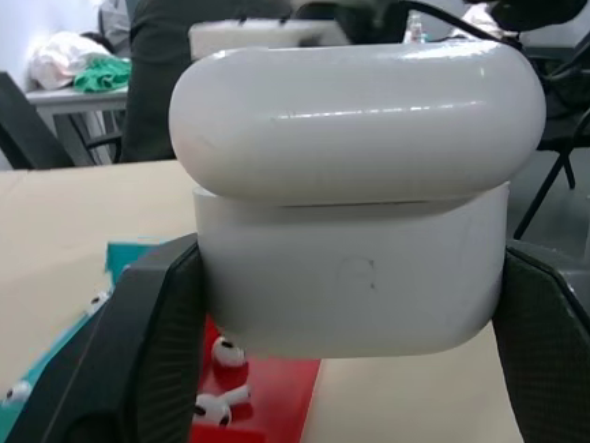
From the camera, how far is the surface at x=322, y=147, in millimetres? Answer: 73 millimetres.
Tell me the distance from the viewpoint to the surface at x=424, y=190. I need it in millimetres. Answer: 75 millimetres.
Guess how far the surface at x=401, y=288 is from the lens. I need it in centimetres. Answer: 8.3 centimetres.
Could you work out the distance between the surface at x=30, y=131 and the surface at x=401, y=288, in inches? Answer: 42.7 inches.
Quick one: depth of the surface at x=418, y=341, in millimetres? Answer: 86 millimetres.
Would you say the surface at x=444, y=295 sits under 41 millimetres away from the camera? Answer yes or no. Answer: No.
